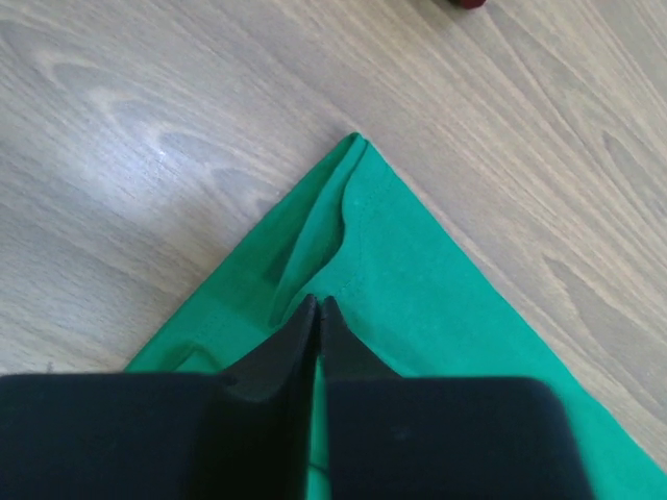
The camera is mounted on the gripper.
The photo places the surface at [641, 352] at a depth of 30.1 cm.
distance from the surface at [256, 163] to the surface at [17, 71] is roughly 9.6 cm
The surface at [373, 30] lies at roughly 20.5 cm from the camera.
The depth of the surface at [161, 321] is 18.0 cm.
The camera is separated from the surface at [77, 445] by 3.0 cm.
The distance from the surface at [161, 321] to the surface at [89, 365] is 3.3 cm.
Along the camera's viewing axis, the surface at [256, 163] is 18.9 cm out.
